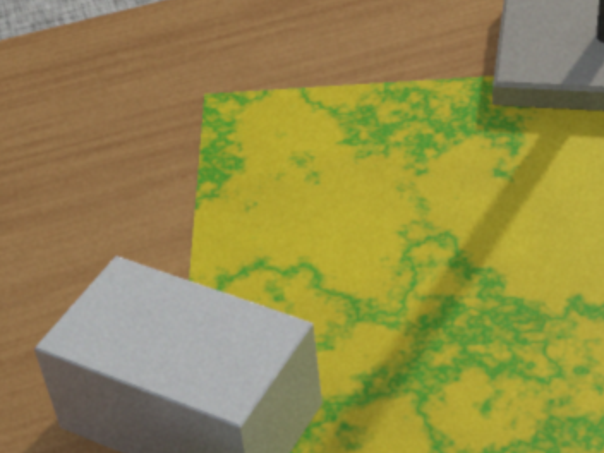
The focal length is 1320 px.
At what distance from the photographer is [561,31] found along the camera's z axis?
2.154 feet

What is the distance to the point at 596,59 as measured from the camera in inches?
25.11

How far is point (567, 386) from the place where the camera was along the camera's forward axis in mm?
511

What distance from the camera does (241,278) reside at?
56.9cm

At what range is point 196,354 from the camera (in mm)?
476

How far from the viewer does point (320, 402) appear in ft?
1.681

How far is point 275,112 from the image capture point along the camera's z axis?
652 mm

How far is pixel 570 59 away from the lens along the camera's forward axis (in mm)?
639

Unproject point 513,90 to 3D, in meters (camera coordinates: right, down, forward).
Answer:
(0.102, -0.066, 0.631)

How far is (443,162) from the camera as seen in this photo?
2.015ft
